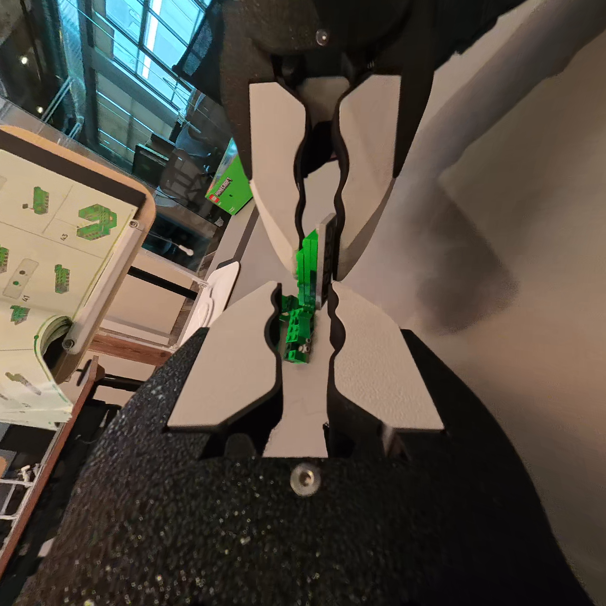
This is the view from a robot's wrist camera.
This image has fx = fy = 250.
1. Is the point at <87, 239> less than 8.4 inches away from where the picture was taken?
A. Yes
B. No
B
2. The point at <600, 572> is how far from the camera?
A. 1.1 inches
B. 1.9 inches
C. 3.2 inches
C
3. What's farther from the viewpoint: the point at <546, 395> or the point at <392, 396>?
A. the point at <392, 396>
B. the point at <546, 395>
B
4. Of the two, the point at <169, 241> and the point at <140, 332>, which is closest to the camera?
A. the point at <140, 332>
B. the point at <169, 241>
A
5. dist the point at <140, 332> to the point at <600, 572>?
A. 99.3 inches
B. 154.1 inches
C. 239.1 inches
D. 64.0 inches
B
